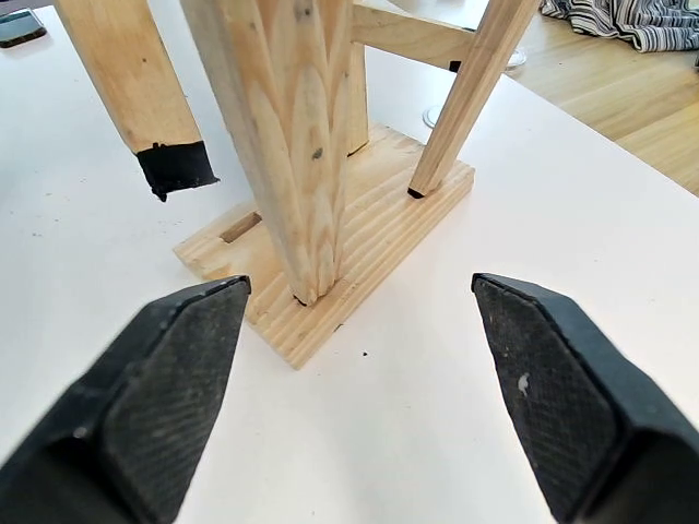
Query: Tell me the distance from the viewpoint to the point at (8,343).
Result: Around 24.5 cm.
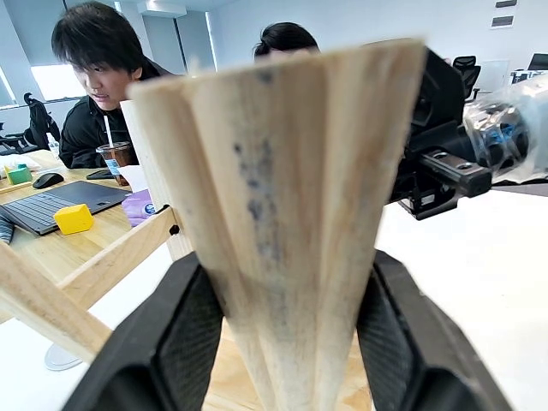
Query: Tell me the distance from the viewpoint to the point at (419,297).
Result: Around 6.1 cm.
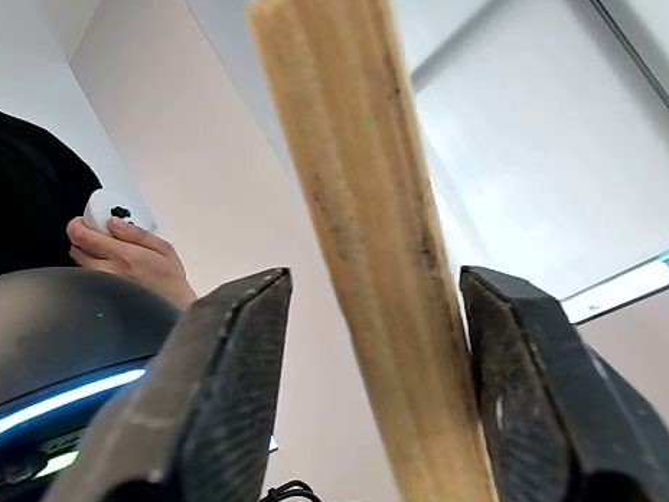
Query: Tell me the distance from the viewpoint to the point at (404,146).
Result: Around 8.6 cm.
